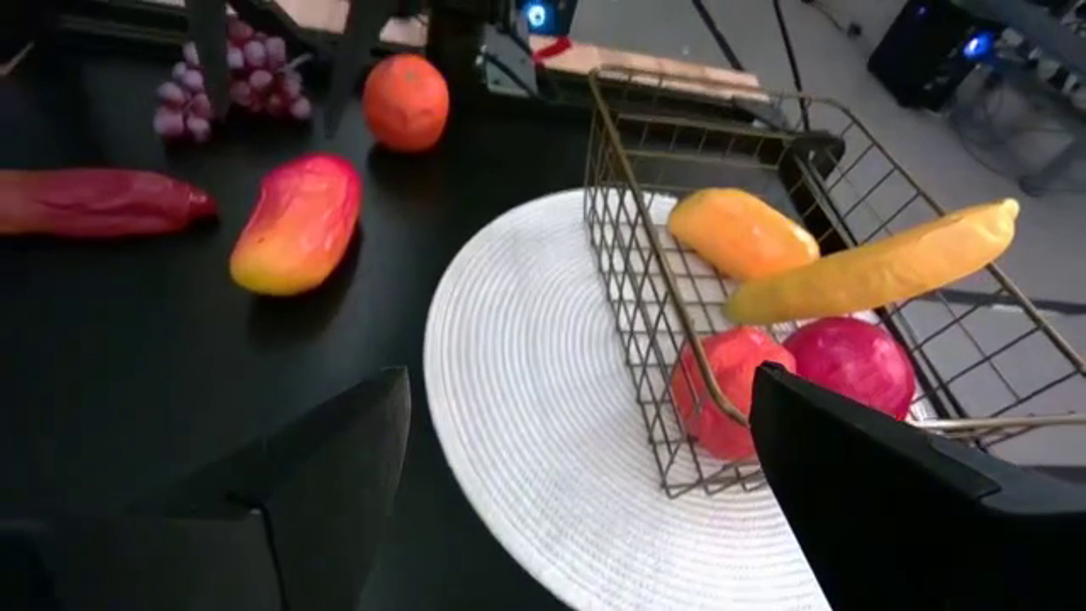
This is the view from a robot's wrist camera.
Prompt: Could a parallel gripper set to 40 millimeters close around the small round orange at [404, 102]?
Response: No.

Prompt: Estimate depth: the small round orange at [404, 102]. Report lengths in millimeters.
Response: 428 millimeters.

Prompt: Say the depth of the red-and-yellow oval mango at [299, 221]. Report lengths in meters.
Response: 0.337 meters.

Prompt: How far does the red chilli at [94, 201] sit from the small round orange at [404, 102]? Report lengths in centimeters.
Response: 21.4 centimeters.

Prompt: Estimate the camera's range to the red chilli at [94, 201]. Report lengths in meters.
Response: 0.338 meters.

